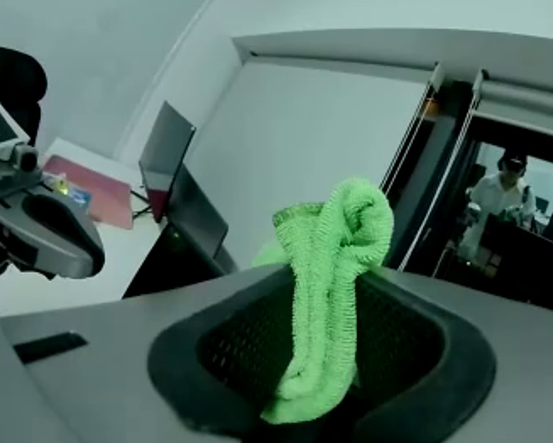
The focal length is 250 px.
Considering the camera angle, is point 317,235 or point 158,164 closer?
point 317,235

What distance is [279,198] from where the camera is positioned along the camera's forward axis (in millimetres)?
989

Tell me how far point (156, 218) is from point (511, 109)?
1224mm

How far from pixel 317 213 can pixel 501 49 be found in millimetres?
705

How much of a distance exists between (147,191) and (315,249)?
45.41 inches

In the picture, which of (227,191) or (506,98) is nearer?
(506,98)

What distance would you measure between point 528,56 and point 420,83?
0.341 metres

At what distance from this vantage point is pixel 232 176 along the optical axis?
124.4 cm

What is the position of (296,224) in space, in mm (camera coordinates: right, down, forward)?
(8, 1, 109)

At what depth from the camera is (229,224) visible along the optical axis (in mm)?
1186

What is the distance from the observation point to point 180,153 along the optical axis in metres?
0.872

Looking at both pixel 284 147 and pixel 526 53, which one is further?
pixel 284 147

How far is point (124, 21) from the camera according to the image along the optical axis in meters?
1.078

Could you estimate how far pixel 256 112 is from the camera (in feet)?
4.023

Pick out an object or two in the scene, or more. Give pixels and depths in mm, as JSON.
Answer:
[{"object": "cloth", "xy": [325, 289], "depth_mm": 107}]

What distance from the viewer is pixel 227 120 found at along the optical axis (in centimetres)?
141.8

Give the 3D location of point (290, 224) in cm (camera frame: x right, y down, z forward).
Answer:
(0.6, 0.1, 11.0)

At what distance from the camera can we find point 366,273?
9.9 cm
